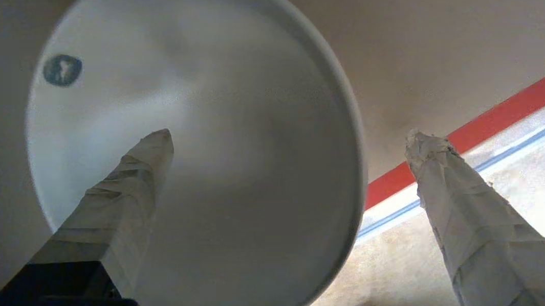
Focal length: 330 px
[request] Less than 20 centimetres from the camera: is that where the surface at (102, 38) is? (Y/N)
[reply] Y
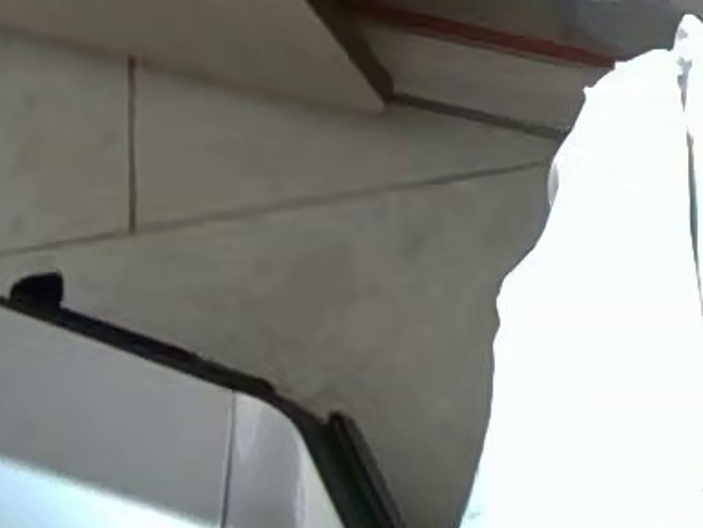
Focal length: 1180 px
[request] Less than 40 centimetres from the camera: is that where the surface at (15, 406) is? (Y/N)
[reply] N
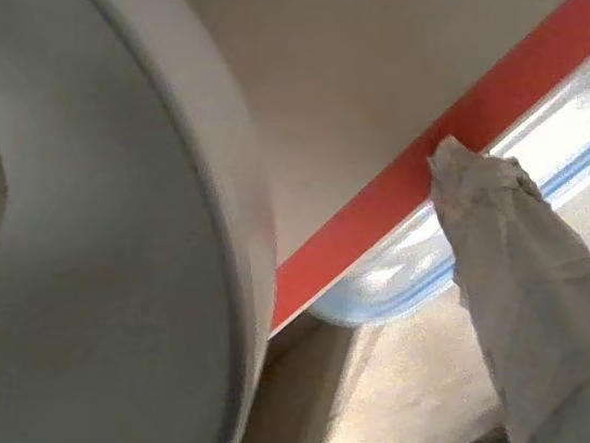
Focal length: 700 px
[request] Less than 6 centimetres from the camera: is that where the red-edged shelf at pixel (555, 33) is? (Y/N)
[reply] N
